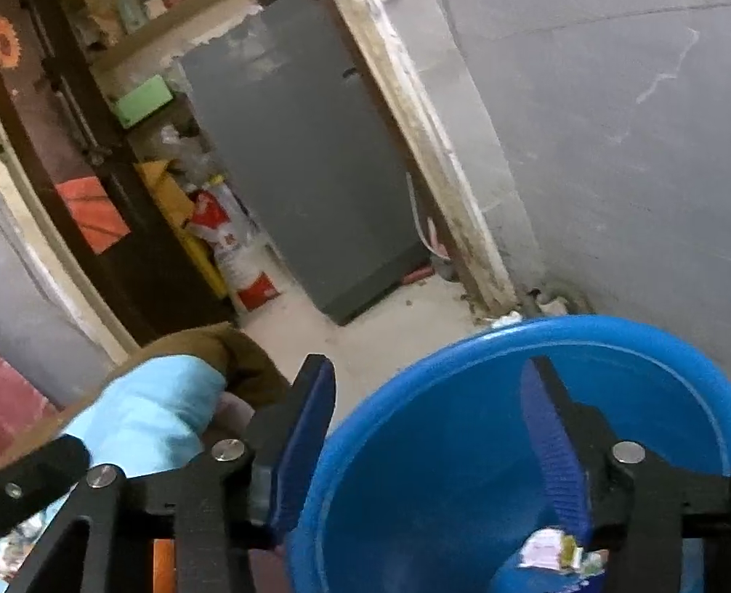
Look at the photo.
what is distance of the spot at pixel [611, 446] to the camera 7.3 cm
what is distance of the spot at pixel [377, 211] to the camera 118.5 cm
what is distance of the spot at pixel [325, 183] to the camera 112.3 cm
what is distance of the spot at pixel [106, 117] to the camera 136.6 cm
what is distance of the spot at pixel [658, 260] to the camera 53.4 cm
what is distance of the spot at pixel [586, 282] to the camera 78.5 cm
